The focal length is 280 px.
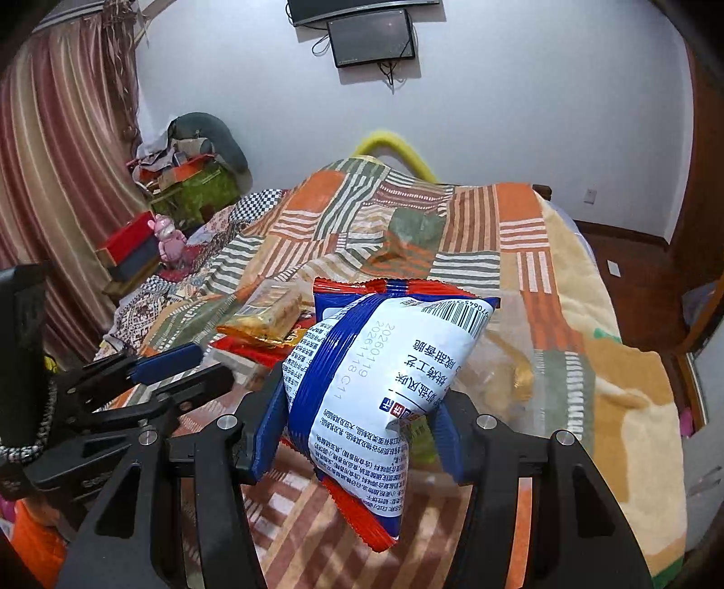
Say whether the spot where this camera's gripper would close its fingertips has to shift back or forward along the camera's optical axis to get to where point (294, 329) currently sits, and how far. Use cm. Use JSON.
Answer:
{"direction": "forward", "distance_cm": 9.7}

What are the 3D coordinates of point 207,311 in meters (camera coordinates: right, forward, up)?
(-0.208, 0.361, -0.014)

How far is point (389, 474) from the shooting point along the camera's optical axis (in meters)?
0.080

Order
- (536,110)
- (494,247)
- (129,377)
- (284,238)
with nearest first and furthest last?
(129,377)
(494,247)
(284,238)
(536,110)

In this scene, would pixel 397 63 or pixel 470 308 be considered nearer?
pixel 470 308

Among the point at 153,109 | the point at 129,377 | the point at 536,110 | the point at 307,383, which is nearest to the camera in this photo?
the point at 307,383

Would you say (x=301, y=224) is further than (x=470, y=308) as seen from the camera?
Yes

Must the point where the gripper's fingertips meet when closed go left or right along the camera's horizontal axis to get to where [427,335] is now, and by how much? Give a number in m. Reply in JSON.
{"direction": "right", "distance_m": 0.023}

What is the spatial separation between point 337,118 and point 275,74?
46.5 centimetres

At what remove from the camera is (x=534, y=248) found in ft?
1.421

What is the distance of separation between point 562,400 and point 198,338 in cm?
42.8

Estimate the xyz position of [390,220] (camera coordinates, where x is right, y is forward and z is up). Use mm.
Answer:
(74, 544, 162)

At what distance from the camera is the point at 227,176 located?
5.041 feet

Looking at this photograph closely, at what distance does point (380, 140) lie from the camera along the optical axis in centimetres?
130.8

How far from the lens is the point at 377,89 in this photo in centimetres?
112.5

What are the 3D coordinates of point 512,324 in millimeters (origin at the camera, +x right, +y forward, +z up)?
(125, 194, -18)

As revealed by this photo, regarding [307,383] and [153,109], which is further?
[153,109]

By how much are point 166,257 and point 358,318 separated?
113.1 cm

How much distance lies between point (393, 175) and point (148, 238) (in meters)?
0.986

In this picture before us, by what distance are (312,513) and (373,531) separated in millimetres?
122

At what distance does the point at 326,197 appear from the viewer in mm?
688

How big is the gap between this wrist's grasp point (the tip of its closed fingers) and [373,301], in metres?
0.044

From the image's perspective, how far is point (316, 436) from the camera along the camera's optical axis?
8.6 cm

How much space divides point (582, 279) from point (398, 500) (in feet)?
1.564

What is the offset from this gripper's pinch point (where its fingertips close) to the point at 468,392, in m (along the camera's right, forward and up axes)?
(0.065, 0.016, -0.016)

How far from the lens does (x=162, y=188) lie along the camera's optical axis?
4.079 feet

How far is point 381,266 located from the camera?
496 mm
